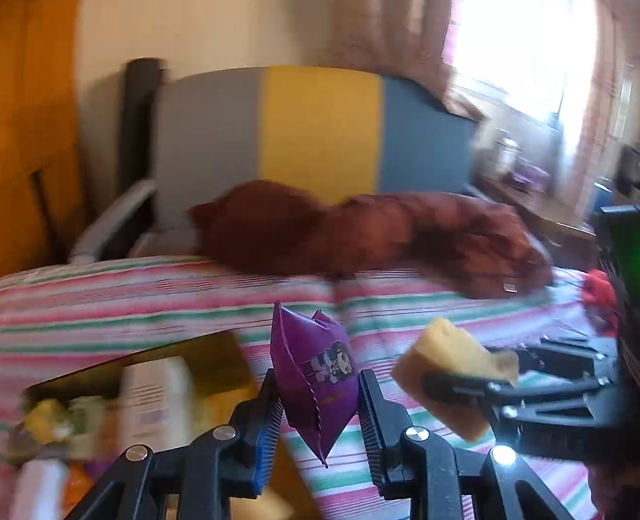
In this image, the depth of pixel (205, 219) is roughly 24 inches.
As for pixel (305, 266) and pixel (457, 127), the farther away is pixel (457, 127).
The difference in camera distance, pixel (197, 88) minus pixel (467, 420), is 25 inches.
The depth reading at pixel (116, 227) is 25 inches.
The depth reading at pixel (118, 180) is 34 inches.
